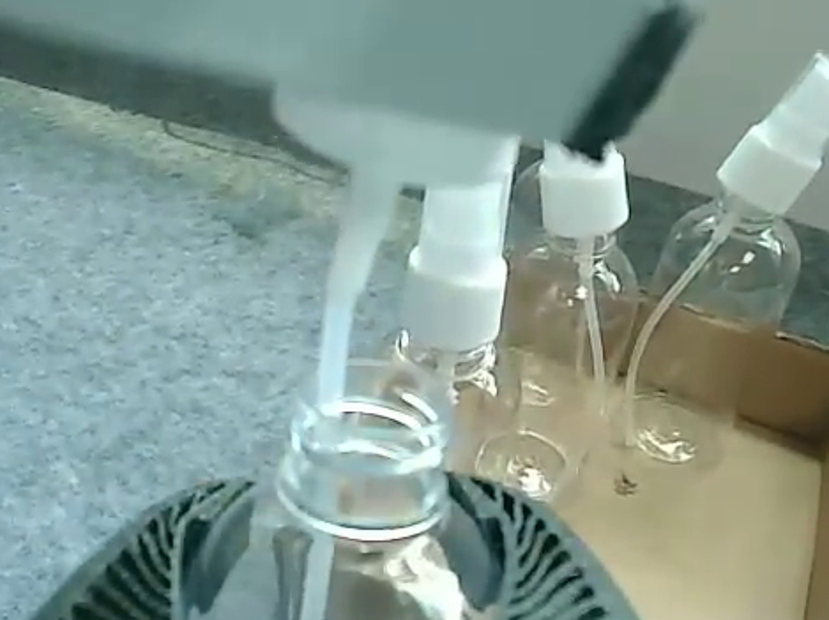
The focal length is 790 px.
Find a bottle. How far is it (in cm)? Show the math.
Location: (729, 262)
Endpoints: (672, 230), (796, 280)
Span in the image = sqrt((796 - 672)^2 + (280 - 230)^2) = 134 px
Physical span ≈ 4.0 cm
Distance from the camera = focal length * physical span / span in the image = 790 * 4.0 / 134 = 23.6 cm
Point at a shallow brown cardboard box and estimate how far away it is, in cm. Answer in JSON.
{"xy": [748, 562], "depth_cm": 26.0}
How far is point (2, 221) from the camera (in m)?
0.405
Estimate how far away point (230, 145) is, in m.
0.476
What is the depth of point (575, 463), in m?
0.291
